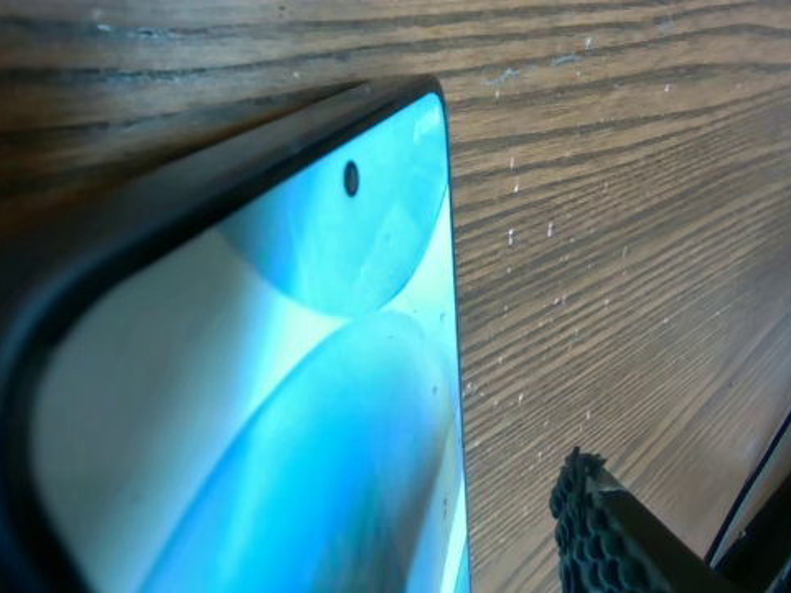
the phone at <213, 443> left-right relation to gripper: Left.
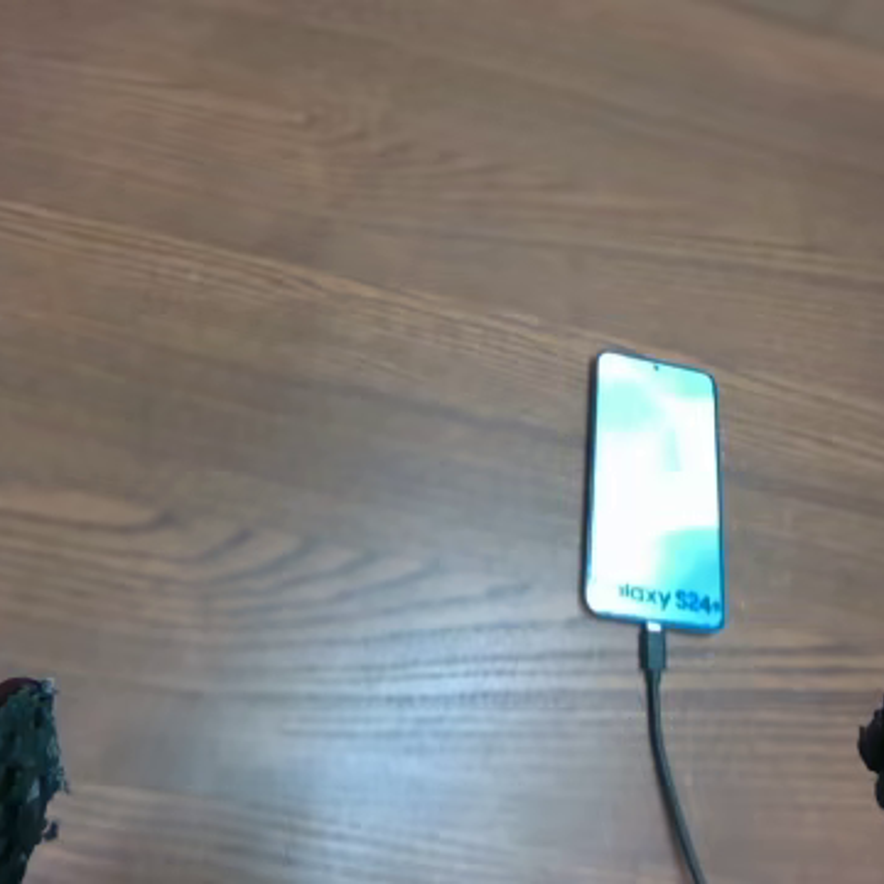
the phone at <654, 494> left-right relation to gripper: Right.
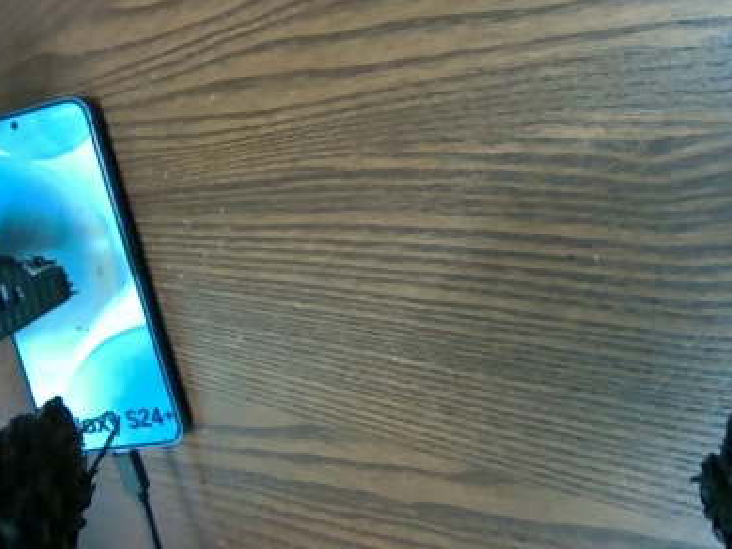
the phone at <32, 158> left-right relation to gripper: Left.
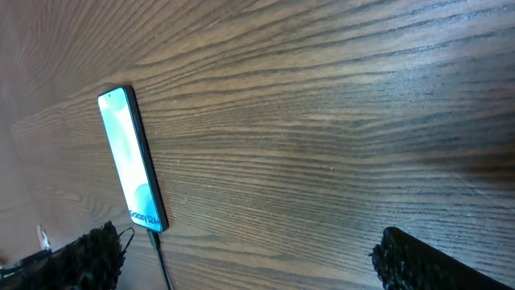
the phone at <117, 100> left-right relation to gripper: Left.
